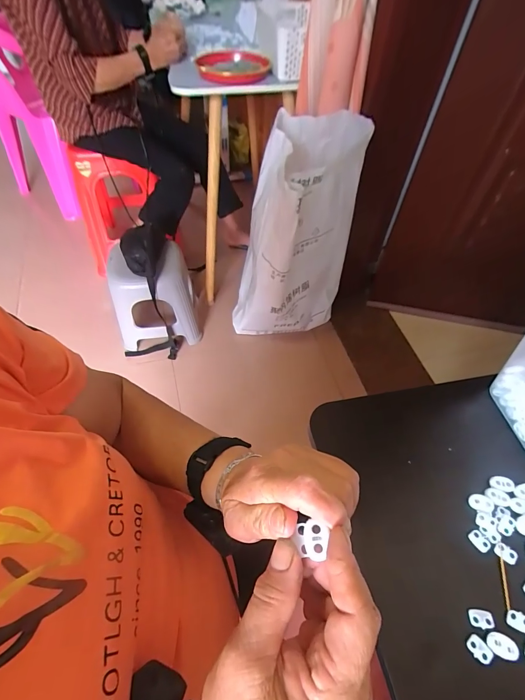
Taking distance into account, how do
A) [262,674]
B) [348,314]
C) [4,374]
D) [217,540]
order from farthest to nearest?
1. [348,314]
2. [217,540]
3. [4,374]
4. [262,674]

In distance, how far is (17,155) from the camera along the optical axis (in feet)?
6.296

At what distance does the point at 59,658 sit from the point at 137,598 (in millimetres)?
55

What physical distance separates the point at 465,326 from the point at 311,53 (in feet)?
3.815

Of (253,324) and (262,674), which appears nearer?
(262,674)

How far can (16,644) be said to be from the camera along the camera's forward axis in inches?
5.50

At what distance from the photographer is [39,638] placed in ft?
0.479

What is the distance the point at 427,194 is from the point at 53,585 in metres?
1.480

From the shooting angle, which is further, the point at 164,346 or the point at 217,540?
the point at 164,346

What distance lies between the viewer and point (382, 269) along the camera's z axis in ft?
5.072

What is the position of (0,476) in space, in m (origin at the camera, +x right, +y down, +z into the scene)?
(-0.148, 0.074, 0.178)

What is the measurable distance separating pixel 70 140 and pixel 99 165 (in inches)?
4.19

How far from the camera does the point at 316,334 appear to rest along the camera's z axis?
149.3 cm

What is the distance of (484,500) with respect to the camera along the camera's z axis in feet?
0.992

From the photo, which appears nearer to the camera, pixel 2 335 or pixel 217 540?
pixel 2 335

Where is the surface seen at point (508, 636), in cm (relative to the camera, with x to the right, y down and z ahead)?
(20.0, 23.5, 23.1)

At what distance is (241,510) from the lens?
0.664ft

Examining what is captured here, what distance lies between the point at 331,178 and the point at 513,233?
74.1cm

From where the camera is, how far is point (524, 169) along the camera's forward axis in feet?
3.770

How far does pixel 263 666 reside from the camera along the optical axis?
133 mm

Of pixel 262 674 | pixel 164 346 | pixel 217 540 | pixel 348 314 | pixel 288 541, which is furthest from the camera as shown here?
pixel 348 314

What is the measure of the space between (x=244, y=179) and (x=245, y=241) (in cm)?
73.2

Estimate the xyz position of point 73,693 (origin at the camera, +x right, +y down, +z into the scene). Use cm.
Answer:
(-9.7, 17.7, 14.1)
